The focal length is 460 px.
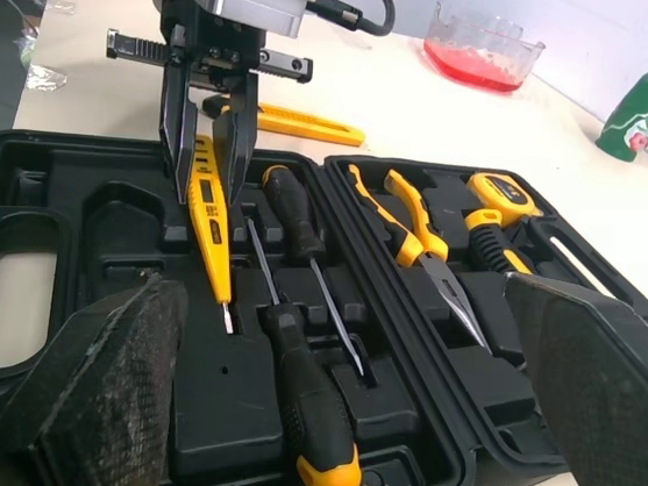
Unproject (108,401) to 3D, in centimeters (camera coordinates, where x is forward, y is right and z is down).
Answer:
(6.0, -2.8, 2.1)

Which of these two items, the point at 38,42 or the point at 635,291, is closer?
the point at 635,291

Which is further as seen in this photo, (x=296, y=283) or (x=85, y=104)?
(x=85, y=104)

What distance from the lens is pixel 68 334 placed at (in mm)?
66

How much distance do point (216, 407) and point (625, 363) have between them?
0.465 ft

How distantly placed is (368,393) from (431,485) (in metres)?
0.04

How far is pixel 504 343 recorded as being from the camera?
23.1cm

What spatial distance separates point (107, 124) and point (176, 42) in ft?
0.44

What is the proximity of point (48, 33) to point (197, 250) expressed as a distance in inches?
12.65

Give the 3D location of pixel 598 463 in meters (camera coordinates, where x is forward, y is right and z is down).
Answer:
(0.067, 0.041, 0.033)

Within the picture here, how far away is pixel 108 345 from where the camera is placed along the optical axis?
0.06 m

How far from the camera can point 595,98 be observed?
739 mm

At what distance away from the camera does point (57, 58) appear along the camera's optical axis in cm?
38.1

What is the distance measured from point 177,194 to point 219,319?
75 mm

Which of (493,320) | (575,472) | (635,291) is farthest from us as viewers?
(635,291)

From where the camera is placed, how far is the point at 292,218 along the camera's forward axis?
0.867ft

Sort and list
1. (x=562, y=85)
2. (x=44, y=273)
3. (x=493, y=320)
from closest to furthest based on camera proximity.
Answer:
1. (x=44, y=273)
2. (x=493, y=320)
3. (x=562, y=85)

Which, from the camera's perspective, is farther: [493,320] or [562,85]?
[562,85]

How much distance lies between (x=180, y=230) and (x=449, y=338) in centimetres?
15.0

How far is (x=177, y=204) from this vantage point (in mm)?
251

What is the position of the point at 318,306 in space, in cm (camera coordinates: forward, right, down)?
(22.4, -0.3, 3.1)

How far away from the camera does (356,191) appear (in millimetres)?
300

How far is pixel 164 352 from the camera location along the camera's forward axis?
8.3 cm
